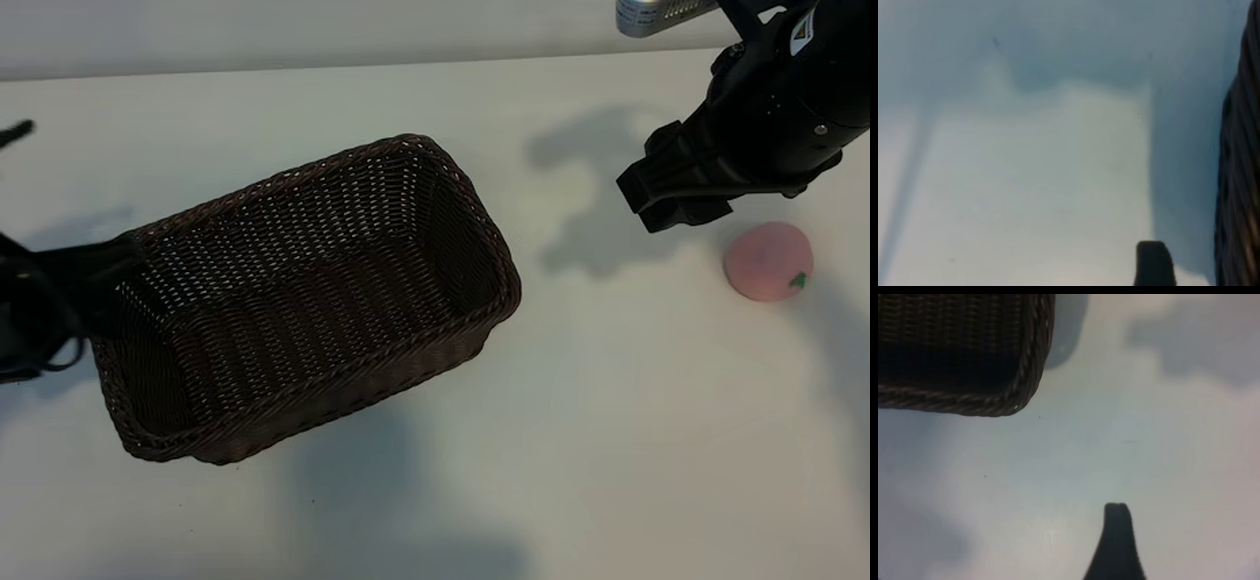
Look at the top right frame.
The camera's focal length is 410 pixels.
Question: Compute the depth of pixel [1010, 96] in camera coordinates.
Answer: Depth: 24.3 centimeters.

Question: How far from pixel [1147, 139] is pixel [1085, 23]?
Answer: Looks like 7.8 centimeters.

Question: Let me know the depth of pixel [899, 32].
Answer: Close to 23.9 centimeters.

